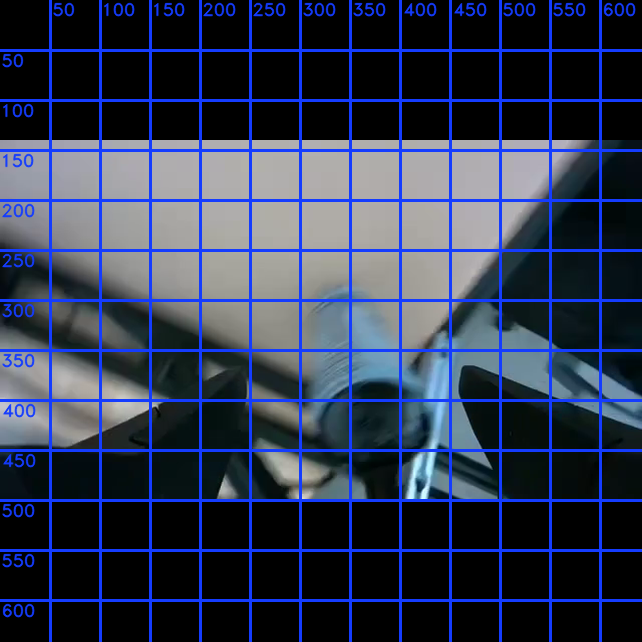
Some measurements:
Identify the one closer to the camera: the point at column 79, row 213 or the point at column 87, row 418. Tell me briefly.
Going with the point at column 79, row 213.
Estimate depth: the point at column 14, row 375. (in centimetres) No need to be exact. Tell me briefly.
Looks like 23cm.
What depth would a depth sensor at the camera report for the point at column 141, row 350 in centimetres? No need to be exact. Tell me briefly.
Estimated at 27cm.
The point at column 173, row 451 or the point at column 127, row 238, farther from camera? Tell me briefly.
The point at column 127, row 238 is the farther one.
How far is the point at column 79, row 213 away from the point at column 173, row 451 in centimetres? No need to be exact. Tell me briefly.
approx 24cm
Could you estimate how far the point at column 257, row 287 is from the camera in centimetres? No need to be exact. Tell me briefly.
29cm from the camera.
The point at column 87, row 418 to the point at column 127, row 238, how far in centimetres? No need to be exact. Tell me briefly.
Close to 15cm.
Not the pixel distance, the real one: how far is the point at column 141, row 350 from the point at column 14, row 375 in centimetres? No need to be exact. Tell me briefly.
About 8cm, straight-line.
